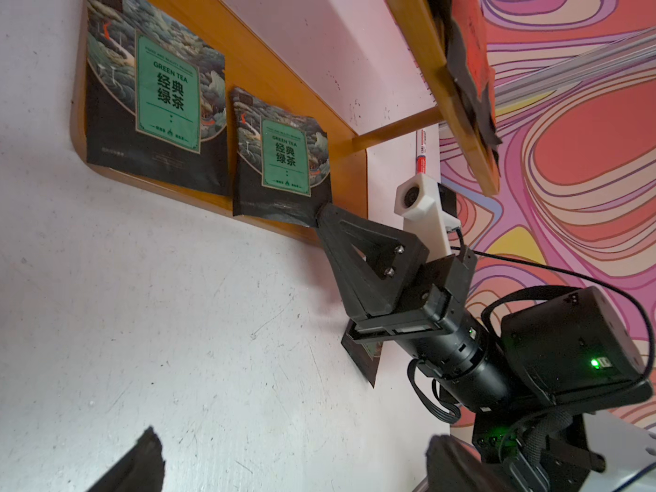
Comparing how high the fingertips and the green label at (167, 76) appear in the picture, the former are lower.
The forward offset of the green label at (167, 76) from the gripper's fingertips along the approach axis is 5.4 in.
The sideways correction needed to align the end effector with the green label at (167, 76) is 2.8 in left.
